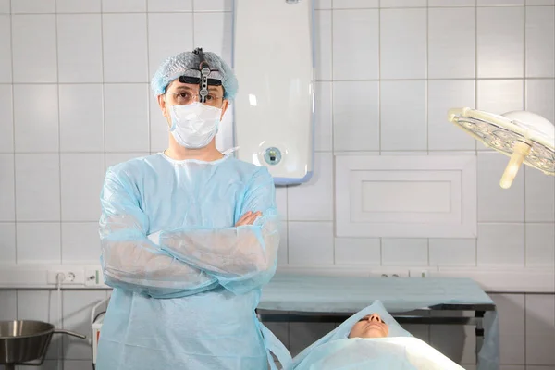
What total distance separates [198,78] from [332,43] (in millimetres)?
1247

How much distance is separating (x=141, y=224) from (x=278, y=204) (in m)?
1.34

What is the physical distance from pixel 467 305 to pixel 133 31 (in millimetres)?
1855

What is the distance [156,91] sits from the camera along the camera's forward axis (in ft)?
6.82

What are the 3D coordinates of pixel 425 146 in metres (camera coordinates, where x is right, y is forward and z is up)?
(0.65, 3.09, 0.17)

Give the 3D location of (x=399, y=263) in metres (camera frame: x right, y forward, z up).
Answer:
(0.54, 3.11, -0.35)

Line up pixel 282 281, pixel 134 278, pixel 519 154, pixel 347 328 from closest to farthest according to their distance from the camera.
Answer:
pixel 519 154 → pixel 134 278 → pixel 347 328 → pixel 282 281

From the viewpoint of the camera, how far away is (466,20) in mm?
3062

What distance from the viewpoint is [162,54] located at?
3.13m

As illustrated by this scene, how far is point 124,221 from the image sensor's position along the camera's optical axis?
179cm

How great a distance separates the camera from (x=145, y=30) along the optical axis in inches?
123

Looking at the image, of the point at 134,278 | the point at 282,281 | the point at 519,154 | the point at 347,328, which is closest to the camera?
the point at 519,154

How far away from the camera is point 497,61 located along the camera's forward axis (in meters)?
3.07

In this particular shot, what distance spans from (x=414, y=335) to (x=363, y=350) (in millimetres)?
1104

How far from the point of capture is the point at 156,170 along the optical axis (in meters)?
1.97

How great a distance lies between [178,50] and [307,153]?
76 centimetres

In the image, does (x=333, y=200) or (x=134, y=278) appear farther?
(x=333, y=200)

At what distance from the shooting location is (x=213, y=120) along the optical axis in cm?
198

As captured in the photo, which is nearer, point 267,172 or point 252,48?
point 267,172

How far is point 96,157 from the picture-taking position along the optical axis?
10.4ft

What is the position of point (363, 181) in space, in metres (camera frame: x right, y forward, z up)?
(0.38, 3.11, 0.01)

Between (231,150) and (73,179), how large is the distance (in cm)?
126

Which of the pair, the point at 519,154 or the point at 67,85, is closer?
the point at 519,154
